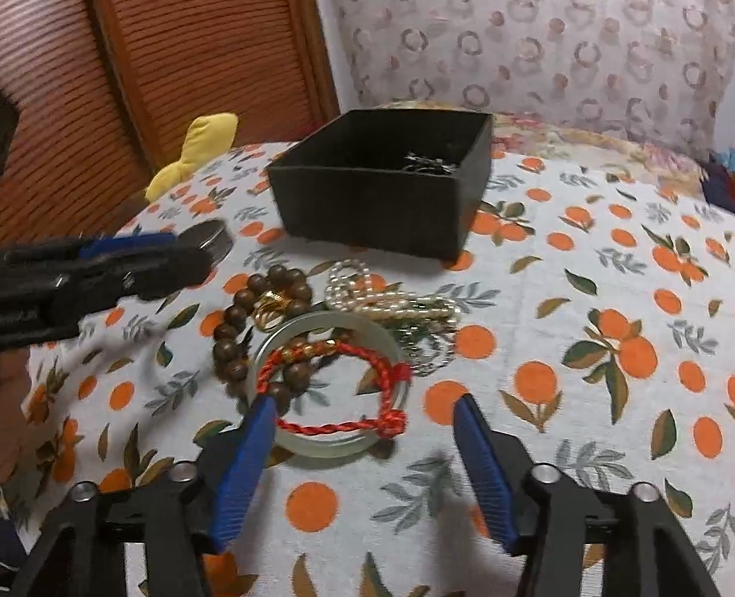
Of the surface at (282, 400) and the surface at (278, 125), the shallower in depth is the surface at (282, 400).
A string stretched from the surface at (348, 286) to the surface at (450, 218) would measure 6.9 centimeters.
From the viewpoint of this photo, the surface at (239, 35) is 84.9 centimeters away.
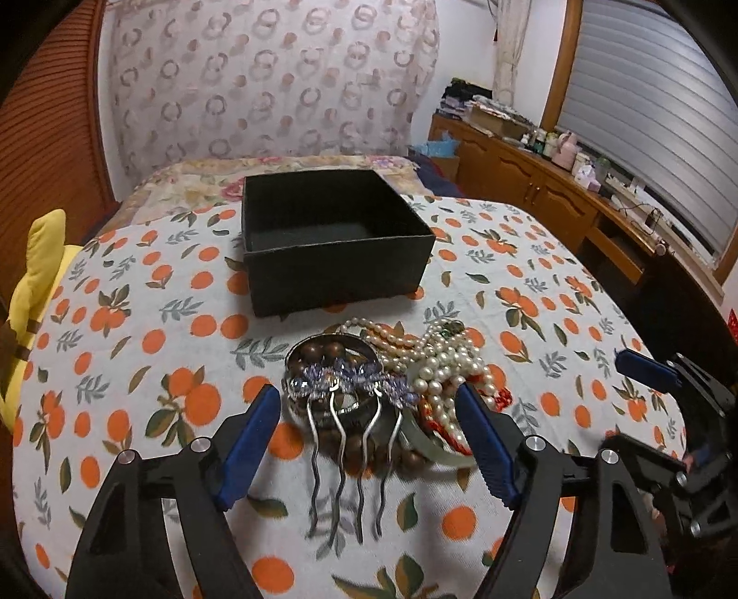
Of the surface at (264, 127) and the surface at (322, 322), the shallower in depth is the surface at (322, 322).
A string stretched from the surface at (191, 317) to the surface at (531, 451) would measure 21.5 centimeters.
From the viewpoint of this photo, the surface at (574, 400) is 17.9 centimeters away.
